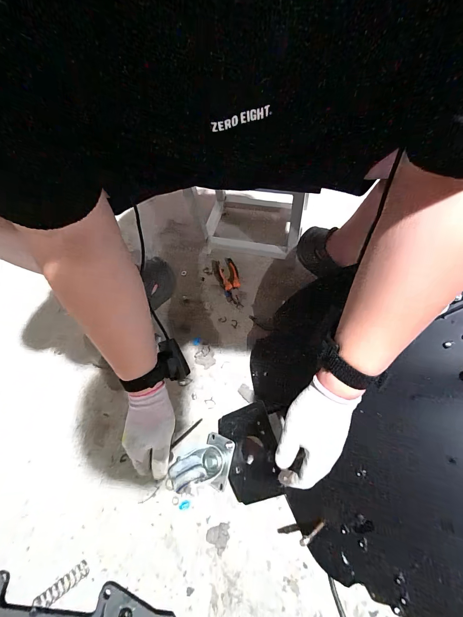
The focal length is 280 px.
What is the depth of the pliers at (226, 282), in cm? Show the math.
Edge pixels: (217, 260), (241, 306)
Real size across the view ≈ 14.8 cm
Size in the image = √((241 - 217)² + (306 - 260)²) = 52 px
Distance from the camera = focal length × real size / size in the image = 280 × 14.8 / 52 = 79.7 cm
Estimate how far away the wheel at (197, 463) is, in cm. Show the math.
Edge pixels: (169, 467), (230, 467)
Real size across the view ≈ 11.8 cm
Size in the image = 230 - 169 = 61 px
Distance from the camera = focal length × real size / size in the image = 280 × 11.8 / 61 = 54.2 cm
